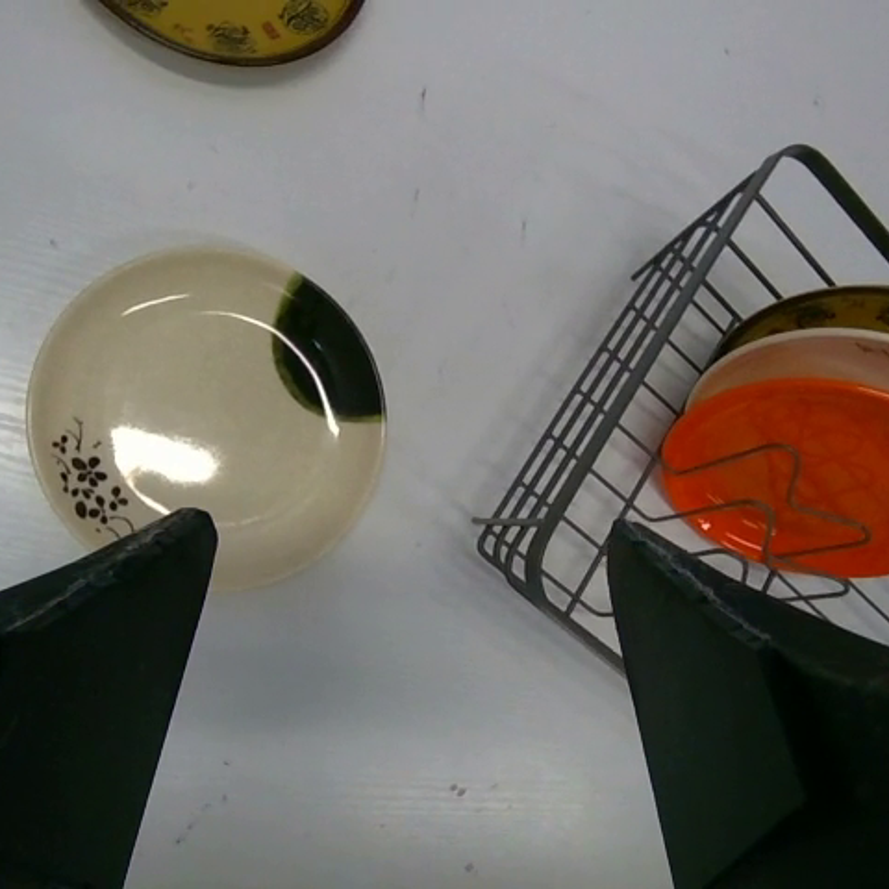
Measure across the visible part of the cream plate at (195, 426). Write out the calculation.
Real span ≈ 15.3 cm
Opposite edges: (38, 357), (380, 468)
Span in the image = √((380 − 38)² + (468 − 357)²) = 360 px
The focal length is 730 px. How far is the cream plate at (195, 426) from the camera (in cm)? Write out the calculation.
Depth = focal length × real span ÷ span in the image = 730 × 15.3 ÷ 360 = 31.0 cm
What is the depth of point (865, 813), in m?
0.061
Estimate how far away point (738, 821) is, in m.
0.084
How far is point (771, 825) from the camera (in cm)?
7.6
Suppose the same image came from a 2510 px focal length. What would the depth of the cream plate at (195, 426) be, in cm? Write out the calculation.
Depth = focal length × real span ÷ span in the image = 2510 × 15.3 ÷ 360 = 106.7 cm
